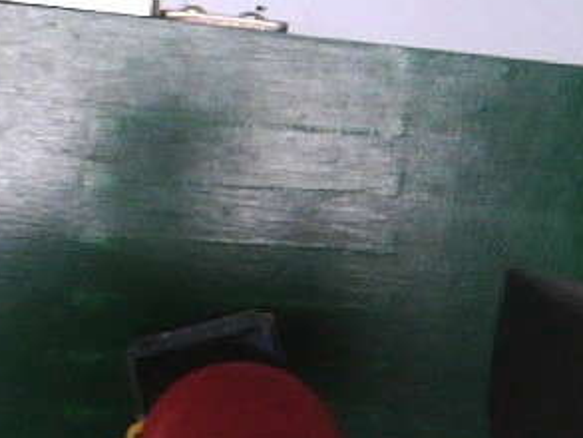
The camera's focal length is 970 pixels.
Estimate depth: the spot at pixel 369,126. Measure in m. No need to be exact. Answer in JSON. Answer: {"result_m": 0.25}
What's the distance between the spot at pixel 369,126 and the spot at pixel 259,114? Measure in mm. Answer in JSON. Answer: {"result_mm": 28}
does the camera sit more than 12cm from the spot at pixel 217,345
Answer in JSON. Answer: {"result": true}
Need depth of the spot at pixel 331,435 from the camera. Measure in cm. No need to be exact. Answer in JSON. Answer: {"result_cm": 19}
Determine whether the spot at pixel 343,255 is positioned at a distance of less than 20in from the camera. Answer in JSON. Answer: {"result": true}
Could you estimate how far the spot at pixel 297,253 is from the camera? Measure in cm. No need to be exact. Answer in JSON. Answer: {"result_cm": 25}
